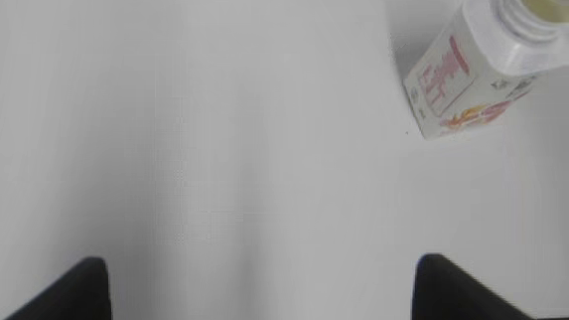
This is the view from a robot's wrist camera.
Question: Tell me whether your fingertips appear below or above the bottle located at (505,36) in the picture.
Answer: Below.

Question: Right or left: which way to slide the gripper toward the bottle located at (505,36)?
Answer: right

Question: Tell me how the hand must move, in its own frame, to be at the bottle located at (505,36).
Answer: Right: 129 millimetres / up: 39 millimetres / forward: 163 millimetres.

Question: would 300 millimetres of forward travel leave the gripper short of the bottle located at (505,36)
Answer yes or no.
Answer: No.

